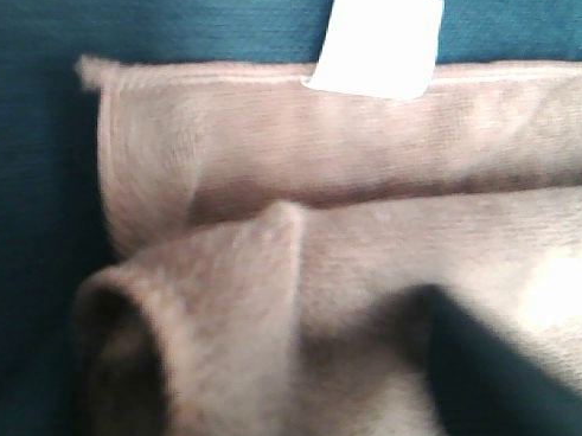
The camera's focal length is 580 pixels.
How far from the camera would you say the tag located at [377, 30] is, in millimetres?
145 mm
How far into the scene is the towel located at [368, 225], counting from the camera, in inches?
4.4 in
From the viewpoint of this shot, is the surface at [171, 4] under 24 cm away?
yes
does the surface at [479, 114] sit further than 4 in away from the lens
yes
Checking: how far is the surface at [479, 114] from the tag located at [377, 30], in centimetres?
3.8 cm
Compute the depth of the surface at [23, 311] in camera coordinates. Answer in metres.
0.114 m
